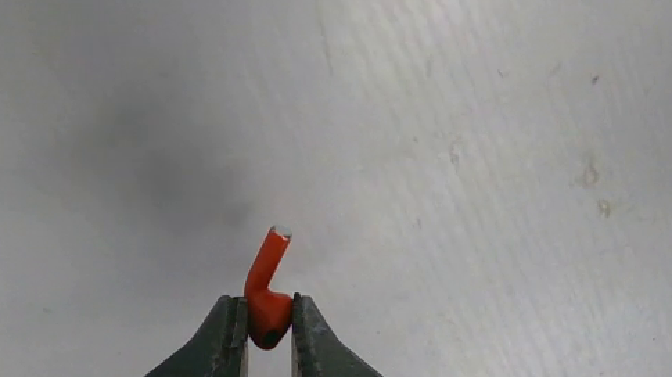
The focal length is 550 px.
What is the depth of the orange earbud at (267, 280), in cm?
14.2
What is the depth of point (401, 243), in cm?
17.2
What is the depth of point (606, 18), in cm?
14.6
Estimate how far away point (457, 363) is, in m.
0.190
